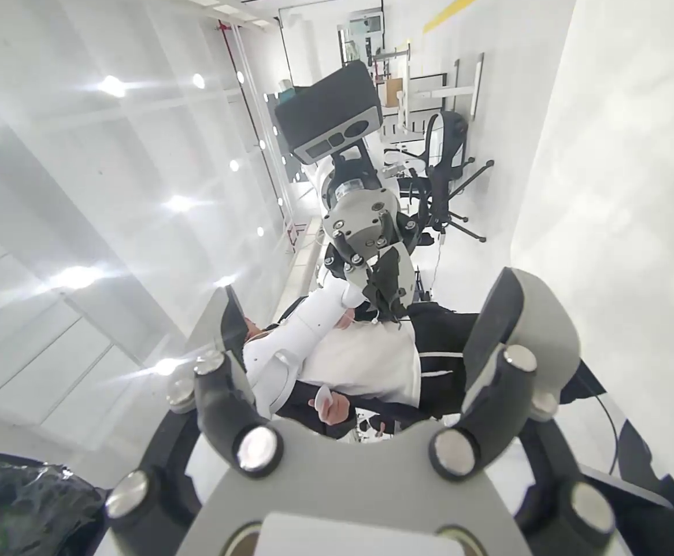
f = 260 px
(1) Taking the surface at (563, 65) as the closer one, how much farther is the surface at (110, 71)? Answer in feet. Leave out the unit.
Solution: 11.7
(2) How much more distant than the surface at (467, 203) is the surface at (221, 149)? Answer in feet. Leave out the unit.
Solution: 10.3
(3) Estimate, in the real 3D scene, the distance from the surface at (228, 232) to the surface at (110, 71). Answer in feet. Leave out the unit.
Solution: 9.5
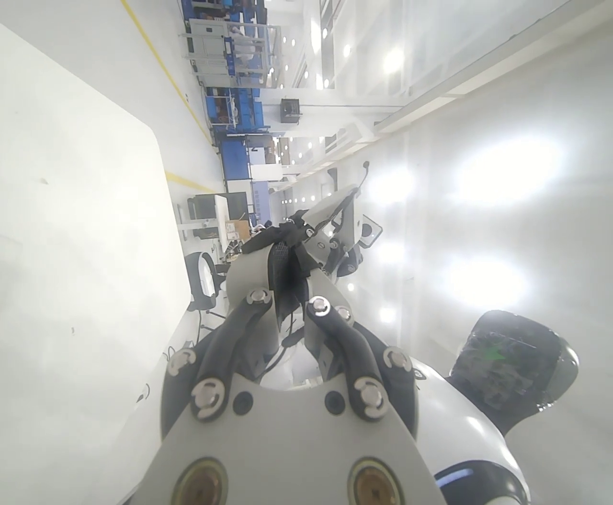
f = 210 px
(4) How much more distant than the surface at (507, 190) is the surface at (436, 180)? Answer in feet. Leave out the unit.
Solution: 3.1
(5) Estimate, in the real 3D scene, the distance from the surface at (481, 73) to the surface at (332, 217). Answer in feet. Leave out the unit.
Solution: 14.5
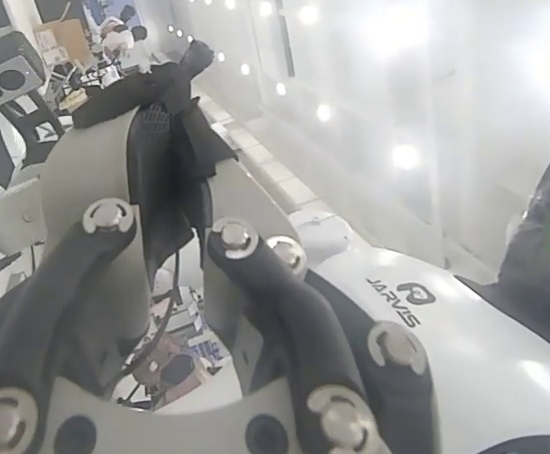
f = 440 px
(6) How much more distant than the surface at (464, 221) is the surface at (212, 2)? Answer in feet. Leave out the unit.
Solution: 3.3
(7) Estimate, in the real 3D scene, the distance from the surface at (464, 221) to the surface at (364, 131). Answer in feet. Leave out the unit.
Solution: 5.0
